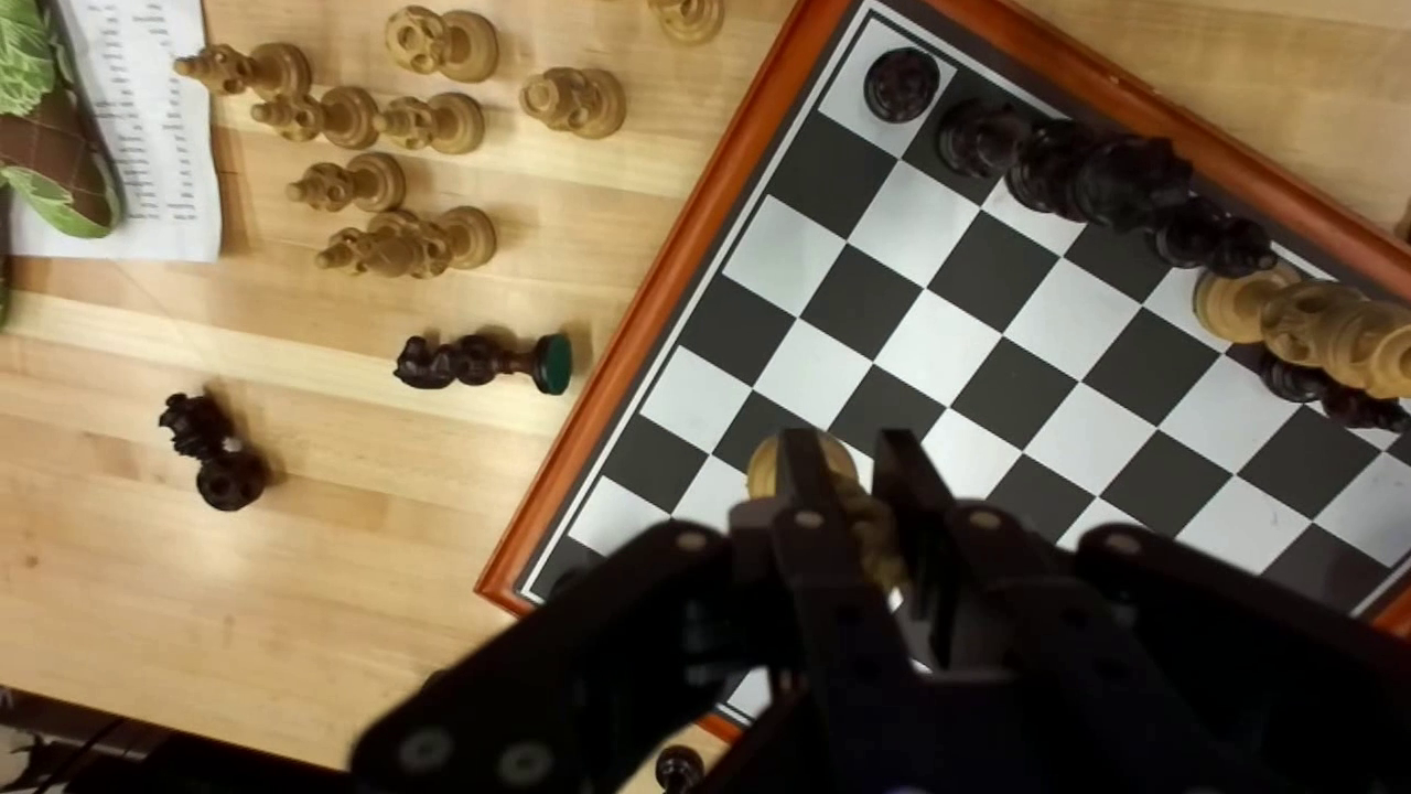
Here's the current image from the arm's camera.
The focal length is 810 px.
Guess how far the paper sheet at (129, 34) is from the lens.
About 39.1 centimeters
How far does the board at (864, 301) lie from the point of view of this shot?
About 35.4 centimeters
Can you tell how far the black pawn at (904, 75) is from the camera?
About 31.6 centimeters
